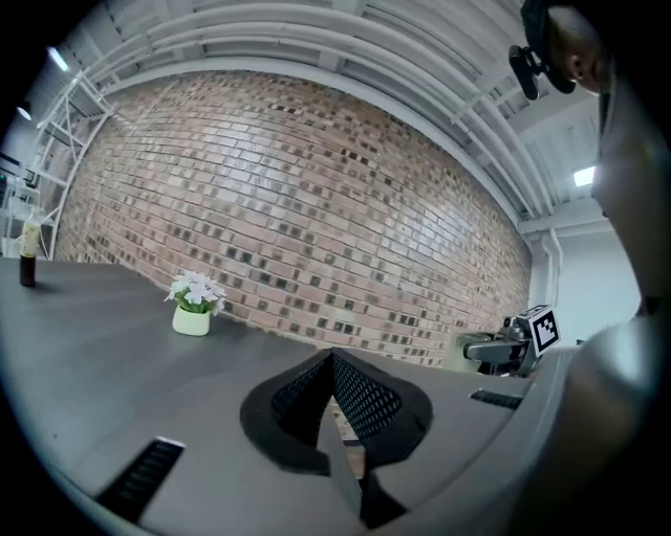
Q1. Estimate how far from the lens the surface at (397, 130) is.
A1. about 885 mm

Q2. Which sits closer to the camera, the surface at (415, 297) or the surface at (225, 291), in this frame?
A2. the surface at (225, 291)

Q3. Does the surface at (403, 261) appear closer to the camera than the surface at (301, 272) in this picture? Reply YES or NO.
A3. NO

